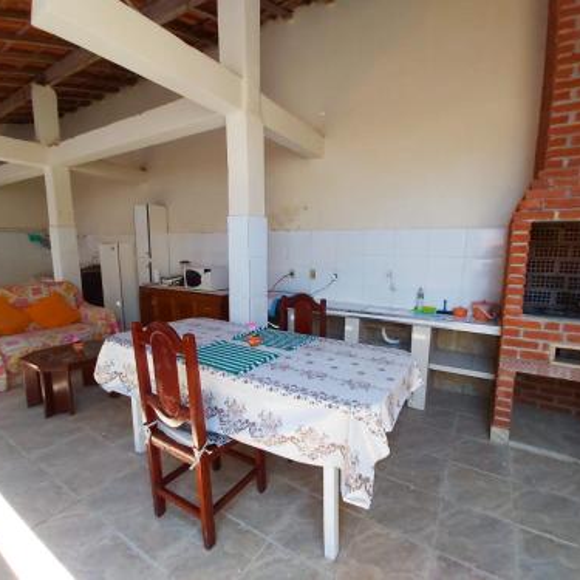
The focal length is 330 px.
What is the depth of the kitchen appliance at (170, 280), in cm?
436.9
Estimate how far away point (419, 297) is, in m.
3.03
